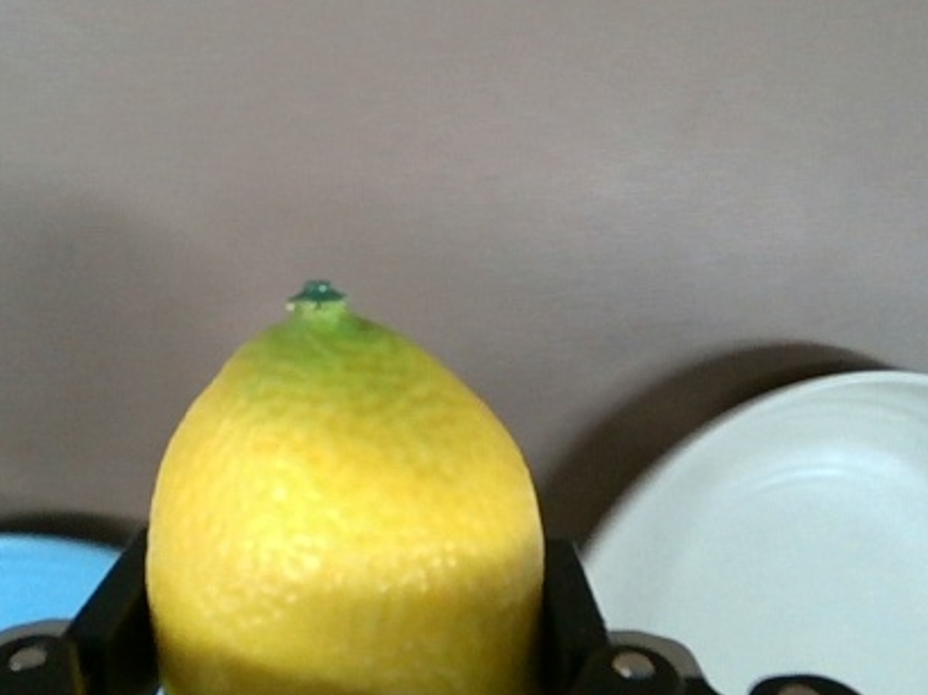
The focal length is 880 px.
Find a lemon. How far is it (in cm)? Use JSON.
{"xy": [345, 546], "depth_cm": 11.6}
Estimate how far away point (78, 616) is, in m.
0.126
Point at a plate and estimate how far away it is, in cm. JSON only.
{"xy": [883, 530], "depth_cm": 28.5}
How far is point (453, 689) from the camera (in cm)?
11.9
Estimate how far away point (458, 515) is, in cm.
12.2
